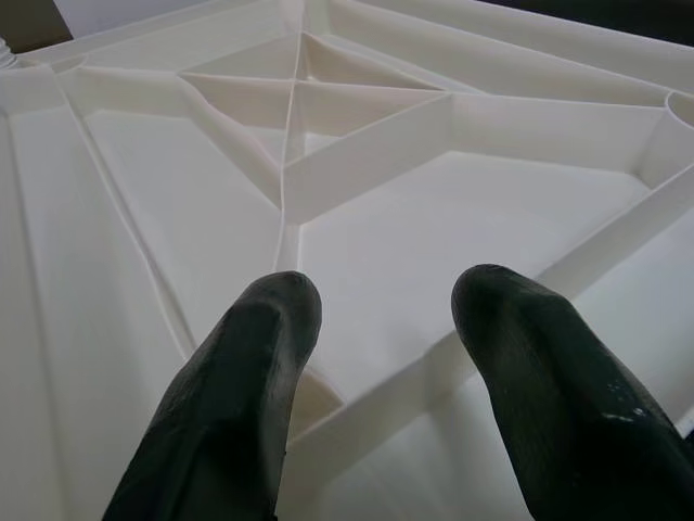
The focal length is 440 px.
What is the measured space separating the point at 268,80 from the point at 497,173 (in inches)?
5.62

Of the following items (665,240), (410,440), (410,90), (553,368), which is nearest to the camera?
(553,368)

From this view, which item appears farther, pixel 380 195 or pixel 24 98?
pixel 24 98

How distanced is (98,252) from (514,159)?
0.20 metres

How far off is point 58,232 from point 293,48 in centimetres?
19.6

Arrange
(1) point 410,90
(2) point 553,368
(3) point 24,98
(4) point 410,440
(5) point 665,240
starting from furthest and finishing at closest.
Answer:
(3) point 24,98 → (1) point 410,90 → (5) point 665,240 → (4) point 410,440 → (2) point 553,368

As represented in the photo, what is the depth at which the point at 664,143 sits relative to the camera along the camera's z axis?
0.18 m

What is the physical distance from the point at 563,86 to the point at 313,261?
0.17m

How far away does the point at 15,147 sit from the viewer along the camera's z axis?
10.02 inches

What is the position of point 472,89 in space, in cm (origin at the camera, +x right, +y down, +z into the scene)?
(7.6, -10.7, 27.6)

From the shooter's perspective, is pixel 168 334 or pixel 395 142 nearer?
pixel 168 334

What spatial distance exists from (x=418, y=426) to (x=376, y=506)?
0.03 meters

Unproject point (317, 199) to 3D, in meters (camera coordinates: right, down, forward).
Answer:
(-0.016, -0.028, 0.201)

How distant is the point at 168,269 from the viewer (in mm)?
180

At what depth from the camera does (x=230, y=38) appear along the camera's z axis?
1.191 feet

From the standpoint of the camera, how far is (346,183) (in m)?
0.21

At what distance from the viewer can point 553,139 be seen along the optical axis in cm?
20.8

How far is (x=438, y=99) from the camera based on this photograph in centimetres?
21.2

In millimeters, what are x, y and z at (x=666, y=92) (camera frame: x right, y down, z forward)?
(142, -76, 198)

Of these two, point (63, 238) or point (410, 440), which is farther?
point (63, 238)

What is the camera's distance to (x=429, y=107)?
0.21 meters

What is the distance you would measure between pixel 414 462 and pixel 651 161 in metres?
0.17

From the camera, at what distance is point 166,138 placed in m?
0.27
